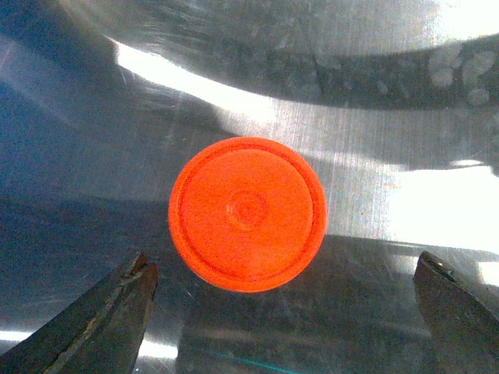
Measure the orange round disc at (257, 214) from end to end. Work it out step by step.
Physical span ~ 4.5 cm
Edges: (168, 214), (326, 214)
Apparent span = 326 - 168 = 158 px
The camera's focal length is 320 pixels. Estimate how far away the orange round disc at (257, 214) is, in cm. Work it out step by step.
Depth = focal length * physical span / apparent span = 320 * 4.5 / 158 = 9.1 cm
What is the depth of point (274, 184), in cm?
9.0
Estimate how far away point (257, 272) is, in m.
0.090
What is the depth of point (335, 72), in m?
0.196
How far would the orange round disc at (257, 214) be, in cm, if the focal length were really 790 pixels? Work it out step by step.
Depth = focal length * physical span / apparent span = 790 * 4.5 / 158 = 22.5 cm
